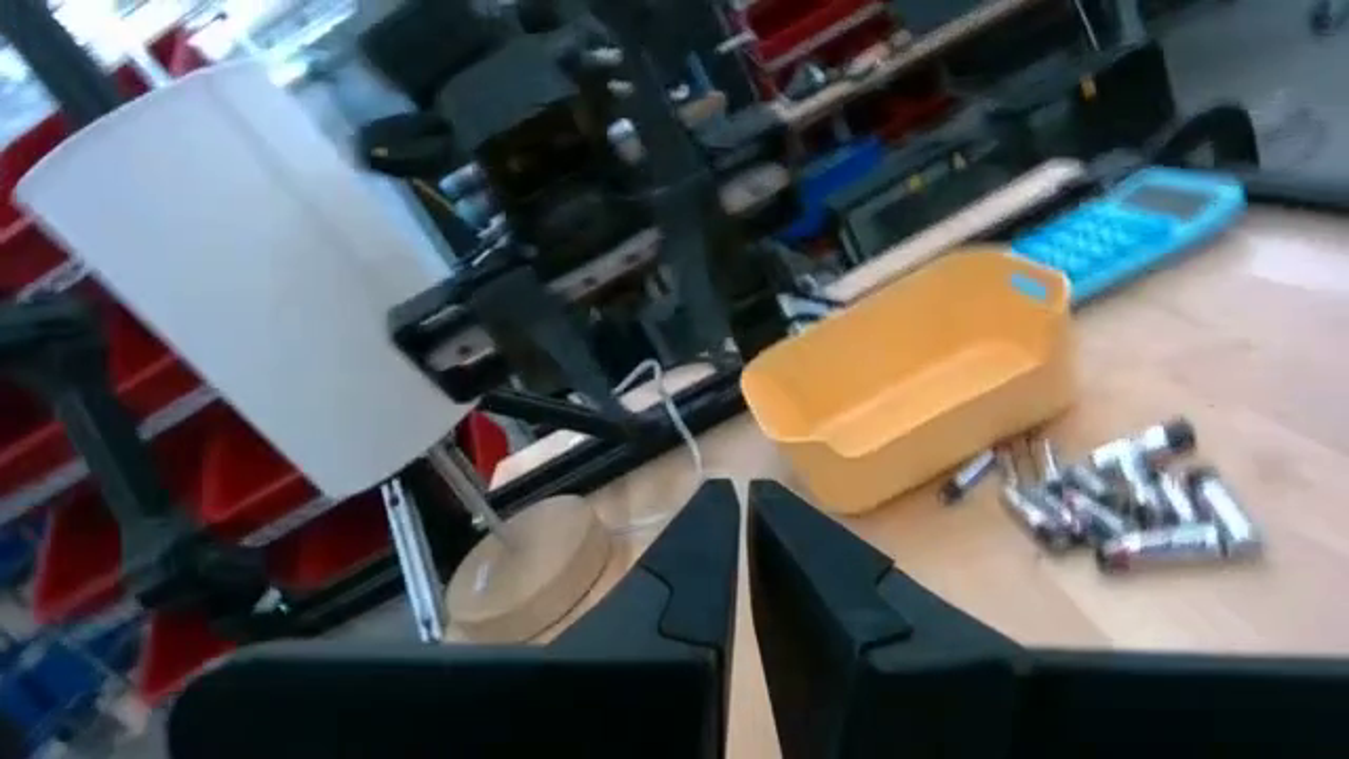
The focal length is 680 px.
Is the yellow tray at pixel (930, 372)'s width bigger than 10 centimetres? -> yes
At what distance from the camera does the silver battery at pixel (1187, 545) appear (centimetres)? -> Looking through the camera, the silver battery at pixel (1187, 545) is about 29.9 centimetres away.
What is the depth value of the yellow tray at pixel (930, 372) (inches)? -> The range from the camera to the yellow tray at pixel (930, 372) is 19.7 inches.
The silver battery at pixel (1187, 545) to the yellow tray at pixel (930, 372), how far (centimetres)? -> The distance of the silver battery at pixel (1187, 545) from the yellow tray at pixel (930, 372) is about 22.1 centimetres.
